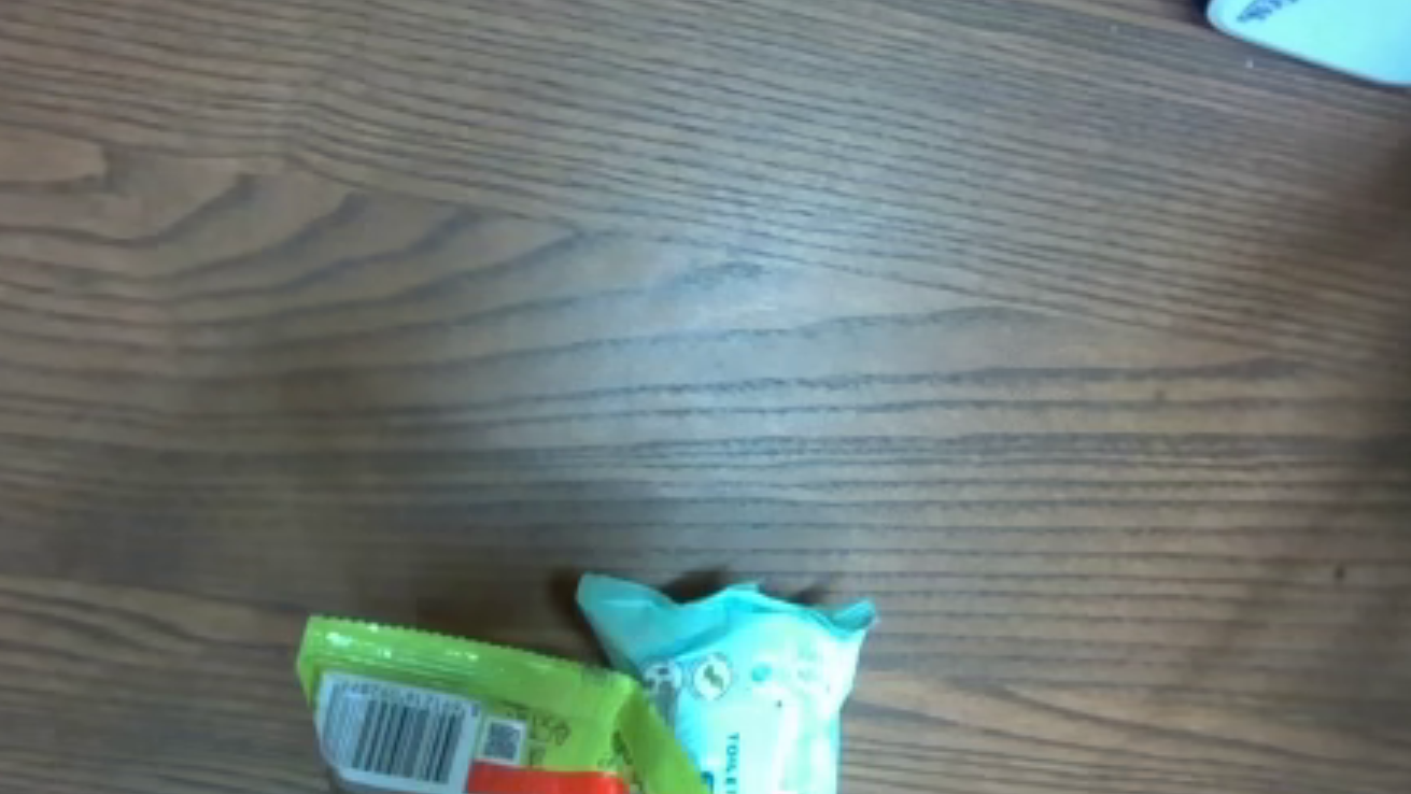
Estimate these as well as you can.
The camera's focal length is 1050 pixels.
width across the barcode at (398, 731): 2.3 centimeters
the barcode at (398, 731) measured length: 3.5 centimeters
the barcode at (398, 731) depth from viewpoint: 24.5 centimeters
